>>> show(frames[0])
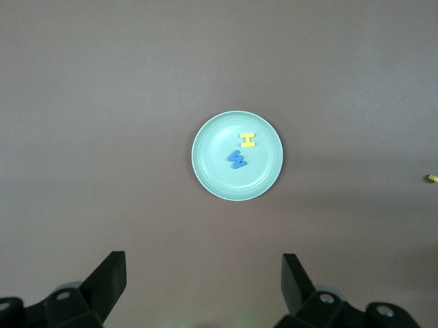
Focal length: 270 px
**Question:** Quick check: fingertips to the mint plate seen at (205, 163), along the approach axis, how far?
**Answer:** approx. 44.4 cm

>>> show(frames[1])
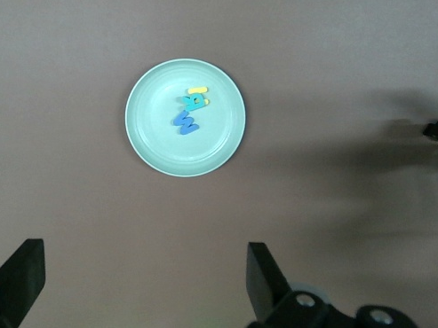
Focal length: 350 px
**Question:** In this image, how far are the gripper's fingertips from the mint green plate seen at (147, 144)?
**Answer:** approx. 43.8 cm

